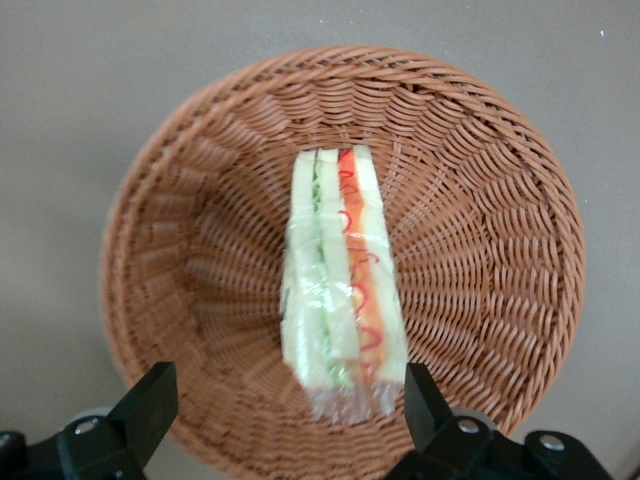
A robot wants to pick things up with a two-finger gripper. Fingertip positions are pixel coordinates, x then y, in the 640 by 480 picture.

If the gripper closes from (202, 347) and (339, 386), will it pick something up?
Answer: No

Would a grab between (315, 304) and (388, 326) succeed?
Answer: No

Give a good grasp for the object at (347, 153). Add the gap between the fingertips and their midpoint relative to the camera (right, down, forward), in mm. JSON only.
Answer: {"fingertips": [[271, 303], [425, 307]], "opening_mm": 73, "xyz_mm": [12, 28, 182]}

